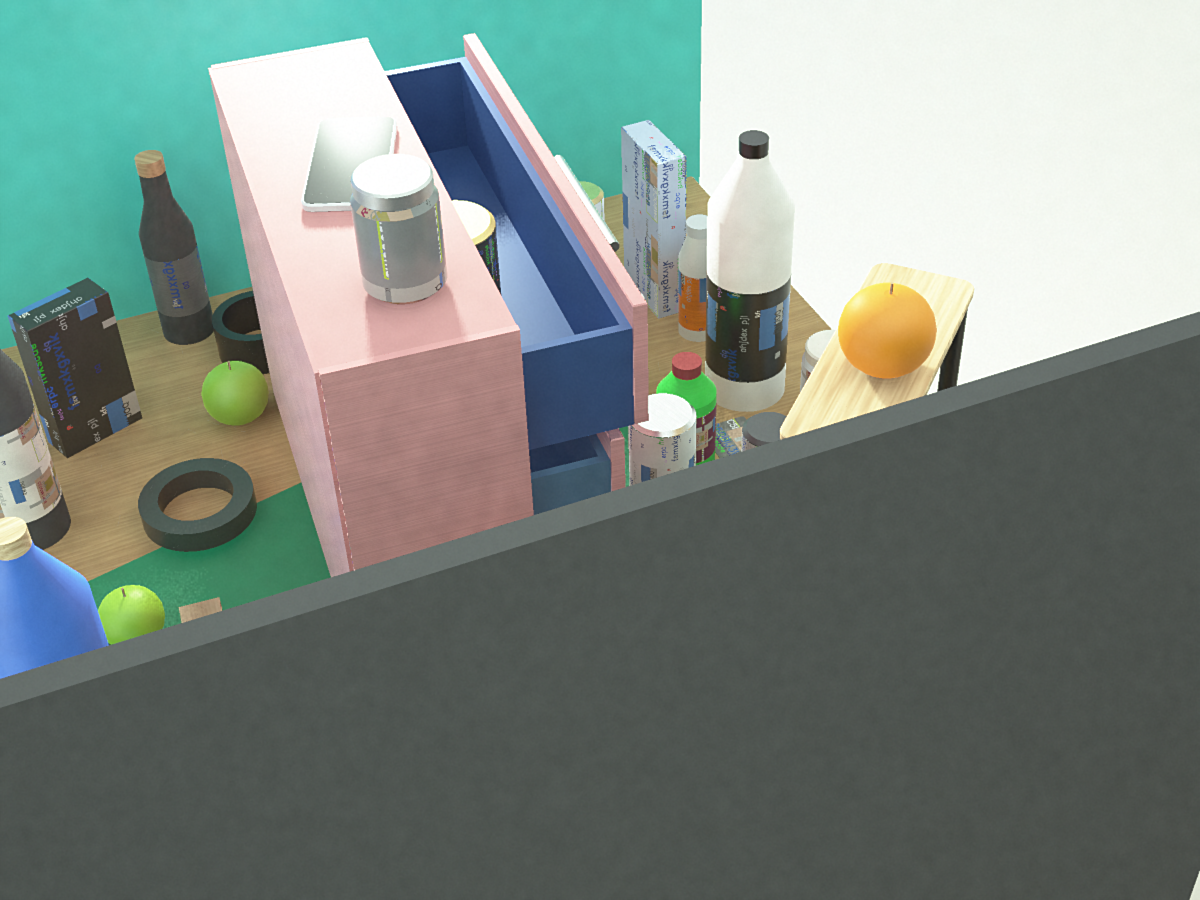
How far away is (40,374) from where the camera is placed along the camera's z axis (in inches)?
65.82

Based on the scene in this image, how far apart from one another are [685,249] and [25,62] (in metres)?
0.725

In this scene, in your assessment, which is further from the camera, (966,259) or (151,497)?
(966,259)

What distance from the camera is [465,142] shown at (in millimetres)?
1687

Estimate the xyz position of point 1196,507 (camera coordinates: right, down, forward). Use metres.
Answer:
(0.416, 0.040, 1.141)

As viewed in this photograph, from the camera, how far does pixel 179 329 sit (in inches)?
74.05

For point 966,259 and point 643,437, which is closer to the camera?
point 643,437

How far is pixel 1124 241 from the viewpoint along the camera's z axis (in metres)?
3.348

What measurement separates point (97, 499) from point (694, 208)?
83.4 cm

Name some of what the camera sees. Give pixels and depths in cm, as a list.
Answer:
- jar (398, 229): 120.8 cm
- box (653, 213): 182.6 cm

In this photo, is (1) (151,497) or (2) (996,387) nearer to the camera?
(2) (996,387)

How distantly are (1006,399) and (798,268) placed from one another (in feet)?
7.705

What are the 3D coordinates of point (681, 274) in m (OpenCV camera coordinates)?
(0.091, -0.196, 1.826)

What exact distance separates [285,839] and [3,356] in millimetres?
746

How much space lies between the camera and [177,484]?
5.530 feet

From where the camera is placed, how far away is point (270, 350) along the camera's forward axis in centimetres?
168.3

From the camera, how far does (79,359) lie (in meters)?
1.697

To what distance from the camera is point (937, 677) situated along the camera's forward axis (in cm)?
113.9
